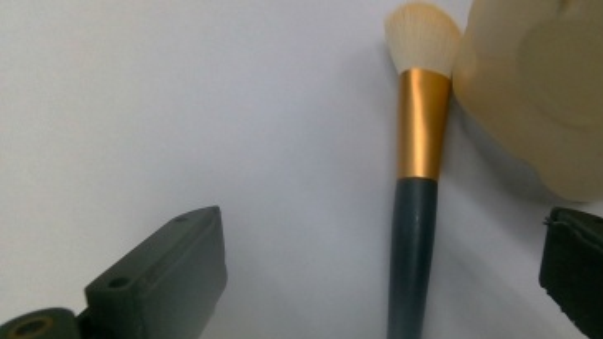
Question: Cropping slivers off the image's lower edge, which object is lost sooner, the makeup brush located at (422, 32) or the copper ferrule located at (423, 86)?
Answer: the copper ferrule

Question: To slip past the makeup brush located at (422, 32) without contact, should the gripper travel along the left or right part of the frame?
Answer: left

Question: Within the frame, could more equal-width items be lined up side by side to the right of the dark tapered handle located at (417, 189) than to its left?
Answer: no

